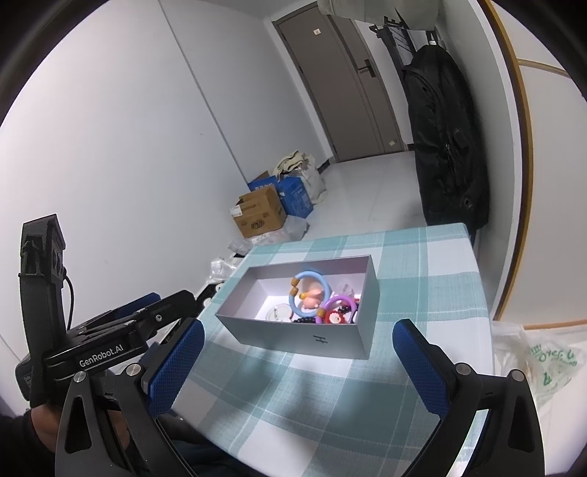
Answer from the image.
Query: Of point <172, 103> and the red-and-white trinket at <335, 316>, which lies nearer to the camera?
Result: The red-and-white trinket at <335, 316> is nearer the lens.
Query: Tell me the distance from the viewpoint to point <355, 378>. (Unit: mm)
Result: It's roughly 196 millimeters from the lens.
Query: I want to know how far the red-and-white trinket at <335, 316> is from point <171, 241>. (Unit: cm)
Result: Close to 107.6 centimeters.
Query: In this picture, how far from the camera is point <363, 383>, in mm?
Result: About 188 millimeters from the camera.
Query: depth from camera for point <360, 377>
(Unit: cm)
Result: 19.4 centimeters from the camera.
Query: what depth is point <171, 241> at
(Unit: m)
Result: Close to 1.041 meters.
